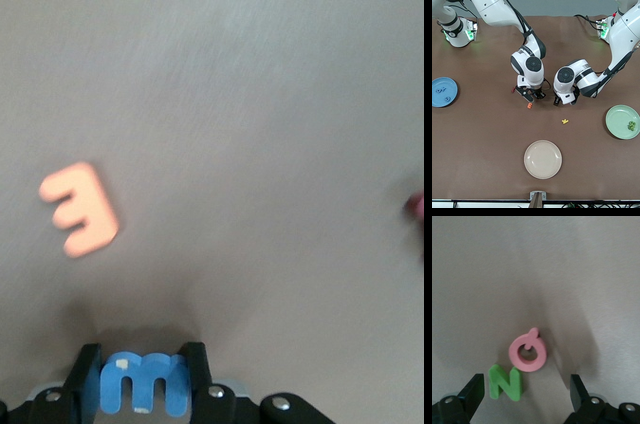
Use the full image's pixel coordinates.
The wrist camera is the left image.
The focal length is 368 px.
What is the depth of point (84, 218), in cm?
14.1
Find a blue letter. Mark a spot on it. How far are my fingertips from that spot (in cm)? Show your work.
Where the fingertips would meet: at (142, 363), depth ≈ 16.4 cm
Blue letter: at (142, 382), depth ≈ 14.5 cm
Ahead = object depth - fingertip depth = 14.5 - 16.4 = -1.9 cm
Right of the fingertips ≈ 0.1 cm
Down from the fingertips ≈ 0.1 cm
Straight-line distance = √(ahead² + right² + down²) = √((-1.9)² + 0.1² + 0.1²) = 1.9 cm
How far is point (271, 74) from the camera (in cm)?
14.4
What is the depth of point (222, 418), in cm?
10.1
